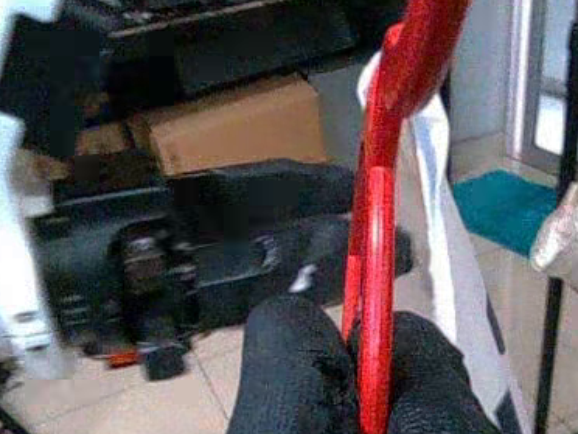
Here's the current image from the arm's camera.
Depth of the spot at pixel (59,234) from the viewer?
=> 16.7 cm
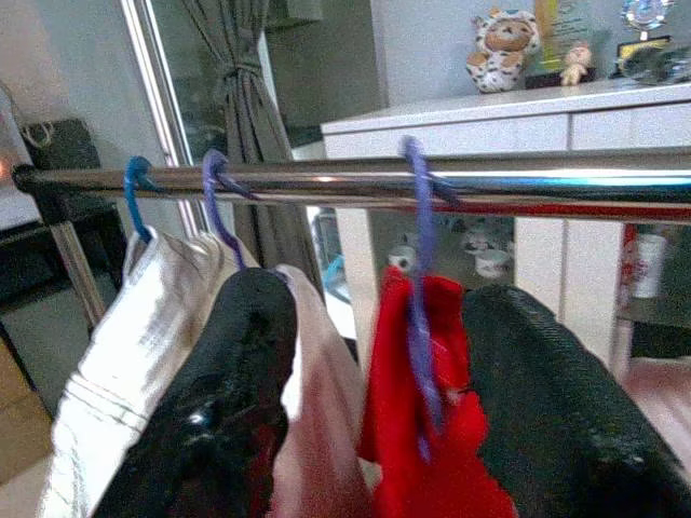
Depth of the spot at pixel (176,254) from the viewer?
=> 27.7 cm
